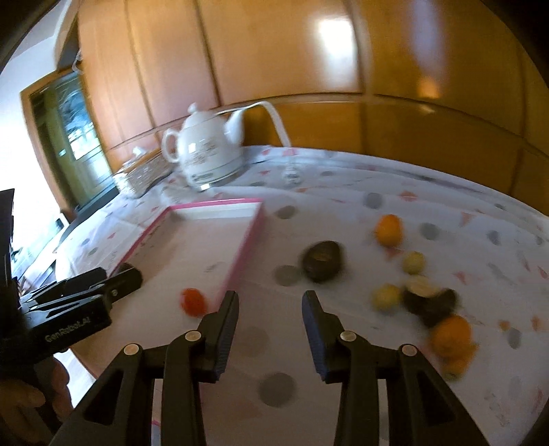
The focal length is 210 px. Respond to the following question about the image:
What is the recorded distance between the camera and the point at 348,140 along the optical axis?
1.326ft

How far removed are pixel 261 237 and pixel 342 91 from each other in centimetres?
34.6

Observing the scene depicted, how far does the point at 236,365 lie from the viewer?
6.26 inches

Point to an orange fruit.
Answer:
(451,336)

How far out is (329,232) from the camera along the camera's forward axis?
270 mm

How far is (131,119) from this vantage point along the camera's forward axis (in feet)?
2.327

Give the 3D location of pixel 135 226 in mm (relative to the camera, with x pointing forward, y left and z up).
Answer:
(400, 298, 28)

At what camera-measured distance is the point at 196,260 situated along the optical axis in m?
0.270

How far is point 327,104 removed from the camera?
373 mm

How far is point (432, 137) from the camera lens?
11.49 inches

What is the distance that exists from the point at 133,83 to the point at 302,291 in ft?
3.236

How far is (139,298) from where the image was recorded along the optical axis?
231 millimetres

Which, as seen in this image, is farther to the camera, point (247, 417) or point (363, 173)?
point (363, 173)

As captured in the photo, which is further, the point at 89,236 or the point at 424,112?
the point at 89,236

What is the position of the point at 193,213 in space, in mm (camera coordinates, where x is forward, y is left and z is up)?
(348, 131, 44)

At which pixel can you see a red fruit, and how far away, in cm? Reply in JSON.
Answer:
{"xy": [192, 301], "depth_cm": 19.1}

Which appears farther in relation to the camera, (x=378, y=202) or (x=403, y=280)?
(x=378, y=202)

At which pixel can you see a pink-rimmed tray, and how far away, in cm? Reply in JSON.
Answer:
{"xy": [247, 240], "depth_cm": 24.6}

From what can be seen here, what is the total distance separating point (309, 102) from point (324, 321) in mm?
457

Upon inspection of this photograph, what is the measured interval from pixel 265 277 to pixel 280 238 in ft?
0.213
